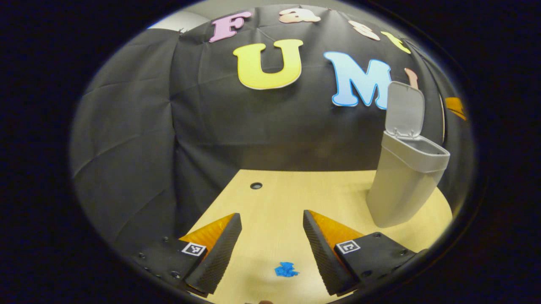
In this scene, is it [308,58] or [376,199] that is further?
[308,58]

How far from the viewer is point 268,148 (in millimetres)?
701

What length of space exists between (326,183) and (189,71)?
105.9 cm

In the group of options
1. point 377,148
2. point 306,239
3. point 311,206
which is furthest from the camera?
point 377,148

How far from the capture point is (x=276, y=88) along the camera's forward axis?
565 mm

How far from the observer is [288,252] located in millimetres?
285

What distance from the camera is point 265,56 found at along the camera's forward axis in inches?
19.72

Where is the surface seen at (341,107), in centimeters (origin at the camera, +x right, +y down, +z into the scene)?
(33.7, -26.2, 54.9)

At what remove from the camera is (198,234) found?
8.2cm

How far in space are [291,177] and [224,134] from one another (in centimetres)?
44.6

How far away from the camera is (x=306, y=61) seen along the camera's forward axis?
0.481m

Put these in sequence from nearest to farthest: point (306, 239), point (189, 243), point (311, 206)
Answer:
1. point (189, 243)
2. point (306, 239)
3. point (311, 206)

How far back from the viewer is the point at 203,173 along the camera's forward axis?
837 millimetres

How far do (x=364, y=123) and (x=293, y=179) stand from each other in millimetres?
495

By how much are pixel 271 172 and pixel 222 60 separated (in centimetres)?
78.0

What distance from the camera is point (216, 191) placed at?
89.8 cm

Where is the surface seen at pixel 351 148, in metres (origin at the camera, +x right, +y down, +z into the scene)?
(0.425, -0.043, 0.625)

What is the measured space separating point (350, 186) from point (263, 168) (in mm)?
472

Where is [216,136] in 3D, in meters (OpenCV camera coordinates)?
(-0.310, -0.126, 0.722)

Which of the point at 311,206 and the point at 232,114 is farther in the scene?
the point at 232,114

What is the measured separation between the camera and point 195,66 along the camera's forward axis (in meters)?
0.544

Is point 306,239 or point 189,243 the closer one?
point 189,243

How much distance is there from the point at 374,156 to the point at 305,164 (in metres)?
0.423
